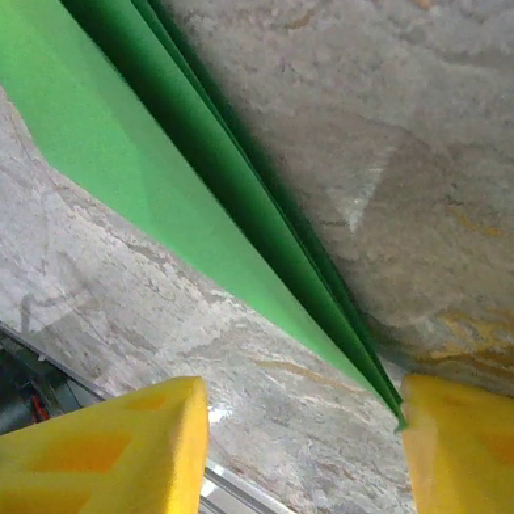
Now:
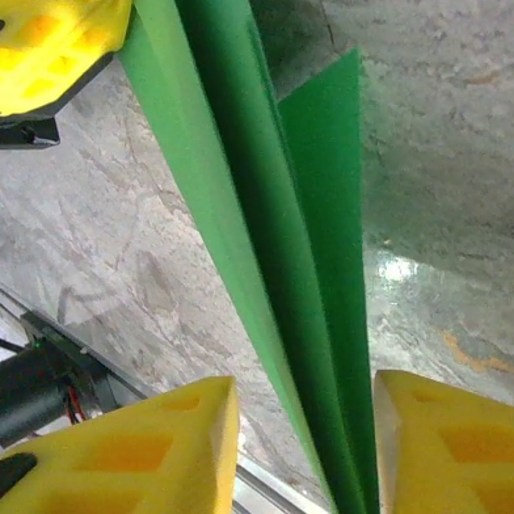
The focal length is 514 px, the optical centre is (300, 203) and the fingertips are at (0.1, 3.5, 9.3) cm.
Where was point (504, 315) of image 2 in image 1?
[375, 284]
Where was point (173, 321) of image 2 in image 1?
[103, 321]
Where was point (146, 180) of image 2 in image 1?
[43, 177]
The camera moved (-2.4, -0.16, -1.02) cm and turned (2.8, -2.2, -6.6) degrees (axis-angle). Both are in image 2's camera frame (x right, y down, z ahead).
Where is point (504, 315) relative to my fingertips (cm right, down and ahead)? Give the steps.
In image 1: (375, 284)
Lens distortion: small
With the camera's turn undone = (375, 284) rotated by (-2.8, 2.2, 6.6) degrees = (385, 320)
Disparity in x = 385 - 504 = -119 px
Pixels from centre = 385 - 300 = 85 px
Depth = (focal length * move right - pixels from centre * move ahead) / disparity = (514 * (-2.4) - 85 * (-1.02)) / (-119) = (-1233.6 - (-86.7)) / (-119) = -1146.9 / (-119) = 9.6 cm
Right of the camera = (x - centre x) * depth / focal length = (504 - 300) * 9.6 / 514 = 3.8 cm
Down from the camera = (y - centre y) * depth / focal length = (315 - 203) * 9.6 / 514 = 2.1 cm
Offset = (right, down, depth) - fingertips = (3.8, 2.1, 9.6) - (0.1, 3.5, 9.3) = (3.7, -1.4, 0.3) cm
Between the fingers? maybe
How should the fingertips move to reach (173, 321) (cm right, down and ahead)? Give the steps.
In image 1: (103, 321)
Lens distortion: small
With the camera's turn undone = (103, 321) rotated by (-2.8, 2.2, 6.6) degrees = (110, 323)
Disparity in x = 110 - 173 = -63 px
Pixels from centre = 110 - 300 = -190 px
Depth = (focal length * move right - pixels from centre * move ahead) / disparity = (514 * (-2.4) - (-190) * (-1.02)) / (-63) = (-1233.6 - 193.8) / (-63) = -1427.4 / (-63) = 22.7 cm
Right of the camera = (x - centre x) * depth / focal length = (173 - 300) * 22.7 / 514 = -5.6 cm
Down from the camera = (y - centre y) * depth / focal length = (321 - 203) * 22.7 / 514 = 5.2 cm
Offset = (right, down, depth) - fingertips = (-5.6, 5.2, 22.7) - (0.1, 3.5, 9.3) = (-5.7, 1.7, 13.4) cm
Between the fingers? no
